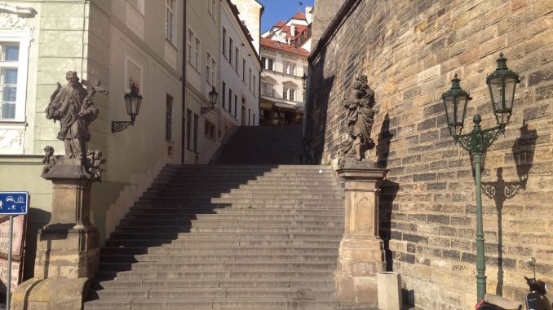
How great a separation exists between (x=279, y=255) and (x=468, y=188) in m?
4.15

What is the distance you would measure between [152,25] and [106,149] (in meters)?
4.56

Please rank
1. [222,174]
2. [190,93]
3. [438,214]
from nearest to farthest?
[438,214]
[222,174]
[190,93]

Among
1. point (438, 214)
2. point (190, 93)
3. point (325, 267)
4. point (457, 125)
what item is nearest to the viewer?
point (457, 125)

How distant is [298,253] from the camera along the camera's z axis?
9828 millimetres

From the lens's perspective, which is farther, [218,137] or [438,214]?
[218,137]

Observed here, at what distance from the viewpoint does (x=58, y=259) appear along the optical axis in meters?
8.00

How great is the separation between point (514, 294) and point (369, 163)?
11.3 ft

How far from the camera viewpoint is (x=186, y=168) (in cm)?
1427

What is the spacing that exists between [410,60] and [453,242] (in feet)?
11.9

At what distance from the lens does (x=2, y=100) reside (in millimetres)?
8961

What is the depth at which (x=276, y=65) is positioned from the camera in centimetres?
4919

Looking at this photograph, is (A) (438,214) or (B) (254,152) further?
(B) (254,152)

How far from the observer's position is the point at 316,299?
8383 mm

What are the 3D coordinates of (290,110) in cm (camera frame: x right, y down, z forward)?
(146, -460, 4859)

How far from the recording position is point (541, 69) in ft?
19.2

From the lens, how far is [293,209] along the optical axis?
1173cm

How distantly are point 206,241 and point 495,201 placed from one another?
19.7ft

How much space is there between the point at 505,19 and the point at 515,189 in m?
2.38

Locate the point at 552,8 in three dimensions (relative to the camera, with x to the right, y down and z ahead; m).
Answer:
(3.35, -1.78, 5.75)

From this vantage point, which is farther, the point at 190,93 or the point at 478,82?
the point at 190,93

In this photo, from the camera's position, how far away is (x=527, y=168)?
5945 millimetres

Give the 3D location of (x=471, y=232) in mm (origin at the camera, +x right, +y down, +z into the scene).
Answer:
(2839, 1131, 6910)
